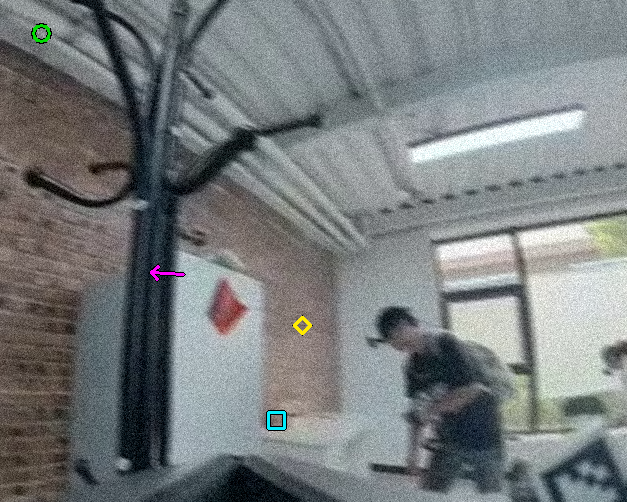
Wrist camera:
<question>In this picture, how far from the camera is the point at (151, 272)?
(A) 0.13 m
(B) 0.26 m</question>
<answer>(B)</answer>
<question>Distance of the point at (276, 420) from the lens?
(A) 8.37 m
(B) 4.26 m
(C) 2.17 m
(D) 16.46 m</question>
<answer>(C)</answer>
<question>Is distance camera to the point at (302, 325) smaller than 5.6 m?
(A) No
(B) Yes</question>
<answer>(B)</answer>
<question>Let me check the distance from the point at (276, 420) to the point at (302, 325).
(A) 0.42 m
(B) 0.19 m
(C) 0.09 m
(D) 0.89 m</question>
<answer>(D)</answer>
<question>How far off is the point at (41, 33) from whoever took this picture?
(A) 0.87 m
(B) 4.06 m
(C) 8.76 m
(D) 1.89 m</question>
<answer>(A)</answer>
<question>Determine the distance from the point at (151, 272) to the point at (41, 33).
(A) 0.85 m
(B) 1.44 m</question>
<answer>(B)</answer>
